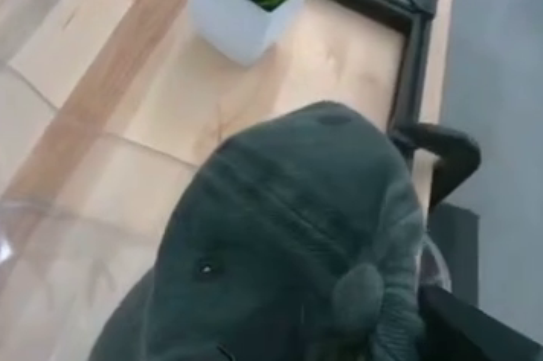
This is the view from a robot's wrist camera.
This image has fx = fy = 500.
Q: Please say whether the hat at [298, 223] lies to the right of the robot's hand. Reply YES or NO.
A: NO.
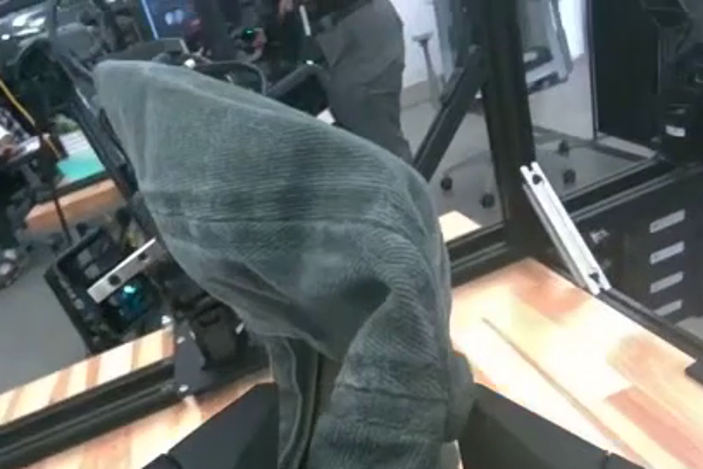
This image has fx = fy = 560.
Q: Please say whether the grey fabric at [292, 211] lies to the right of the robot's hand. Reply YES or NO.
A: NO.
